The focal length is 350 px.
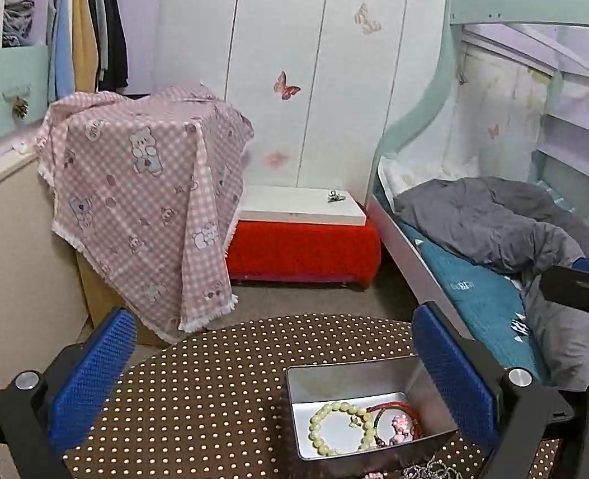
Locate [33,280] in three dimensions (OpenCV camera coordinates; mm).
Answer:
(-704, 127, 741)

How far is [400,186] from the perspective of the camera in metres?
1.541

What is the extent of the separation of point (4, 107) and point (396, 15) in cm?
163.6

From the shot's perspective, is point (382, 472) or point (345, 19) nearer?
point (382, 472)

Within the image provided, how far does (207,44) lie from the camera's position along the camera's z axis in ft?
4.364

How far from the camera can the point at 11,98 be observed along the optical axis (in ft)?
2.089

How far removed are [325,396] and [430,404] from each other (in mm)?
105

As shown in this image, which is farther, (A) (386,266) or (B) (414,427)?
(A) (386,266)

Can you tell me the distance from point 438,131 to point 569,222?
2.755 ft

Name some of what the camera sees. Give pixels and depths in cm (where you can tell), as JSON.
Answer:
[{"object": "grey duvet", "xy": [485, 217], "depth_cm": 127.6}, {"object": "red bench", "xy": [303, 251], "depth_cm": 149.9}, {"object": "silver metal tin", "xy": [300, 383], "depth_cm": 30.2}, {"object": "pale green bead bracelet", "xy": [337, 427]}, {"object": "round brown polka-dot table", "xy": [188, 413], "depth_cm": 29.6}, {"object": "pink charm", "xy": [401, 427], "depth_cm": 30.0}]

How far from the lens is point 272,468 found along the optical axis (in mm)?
259

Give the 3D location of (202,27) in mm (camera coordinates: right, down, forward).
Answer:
(-399, -936, 1285)

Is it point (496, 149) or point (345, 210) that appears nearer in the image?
point (345, 210)

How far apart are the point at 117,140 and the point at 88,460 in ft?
2.639

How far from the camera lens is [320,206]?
1.552 m

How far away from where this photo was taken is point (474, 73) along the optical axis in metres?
1.520

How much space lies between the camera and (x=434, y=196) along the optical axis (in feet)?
4.734

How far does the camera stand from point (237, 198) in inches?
55.42
